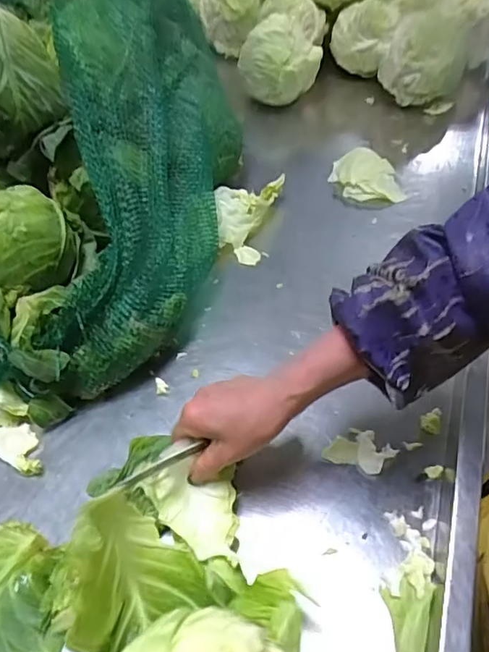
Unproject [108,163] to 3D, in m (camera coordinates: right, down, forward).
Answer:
(-0.142, -0.167, 0.547)

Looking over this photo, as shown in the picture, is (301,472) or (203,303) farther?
(203,303)

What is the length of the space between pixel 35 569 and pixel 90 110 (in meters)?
0.456

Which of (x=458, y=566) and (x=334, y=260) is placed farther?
(x=334, y=260)

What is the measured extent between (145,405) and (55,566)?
0.578ft

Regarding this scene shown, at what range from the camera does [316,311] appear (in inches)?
23.86

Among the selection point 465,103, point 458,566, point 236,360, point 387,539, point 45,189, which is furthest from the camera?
point 465,103

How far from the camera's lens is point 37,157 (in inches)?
23.94

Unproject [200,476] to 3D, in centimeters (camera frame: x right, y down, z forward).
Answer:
(-3.7, 12.6, 42.6)

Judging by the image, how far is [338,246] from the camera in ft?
2.244

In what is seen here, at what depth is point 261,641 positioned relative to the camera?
0.949ft

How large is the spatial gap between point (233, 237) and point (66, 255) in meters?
0.206

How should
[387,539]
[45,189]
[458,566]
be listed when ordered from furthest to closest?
[45,189]
[387,539]
[458,566]

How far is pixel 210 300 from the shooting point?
624 millimetres

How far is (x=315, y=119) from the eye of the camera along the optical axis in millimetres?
935

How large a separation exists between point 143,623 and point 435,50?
0.906 m

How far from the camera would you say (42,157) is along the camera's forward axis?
0.607m

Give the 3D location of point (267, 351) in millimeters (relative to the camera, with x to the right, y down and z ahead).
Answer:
(25, 29, 572)

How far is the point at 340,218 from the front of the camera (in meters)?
0.726

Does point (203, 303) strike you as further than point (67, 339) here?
Yes

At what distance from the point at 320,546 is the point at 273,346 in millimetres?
220

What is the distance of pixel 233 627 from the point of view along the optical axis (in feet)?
0.955

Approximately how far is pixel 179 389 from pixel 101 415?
0.084 meters
